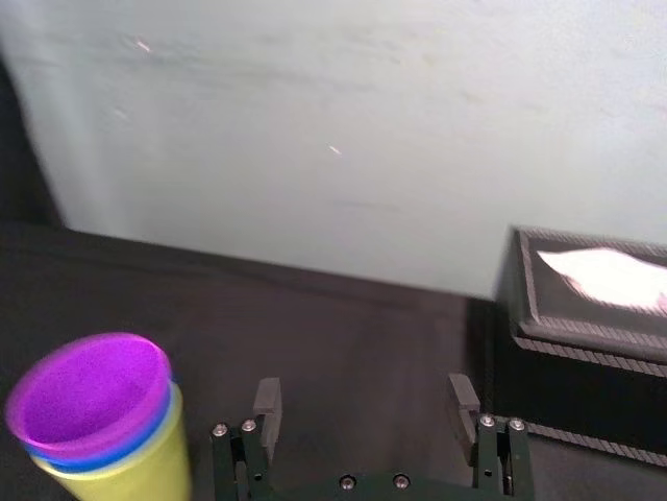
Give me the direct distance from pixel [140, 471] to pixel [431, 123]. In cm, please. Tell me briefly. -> Best guess: 54 cm.
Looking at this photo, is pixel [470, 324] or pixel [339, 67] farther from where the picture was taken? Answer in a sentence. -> Pixel [339, 67] is the farther one.
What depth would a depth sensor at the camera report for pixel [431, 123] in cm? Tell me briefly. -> 58 cm.
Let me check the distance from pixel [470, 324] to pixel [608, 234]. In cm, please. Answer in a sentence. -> The distance is about 35 cm.
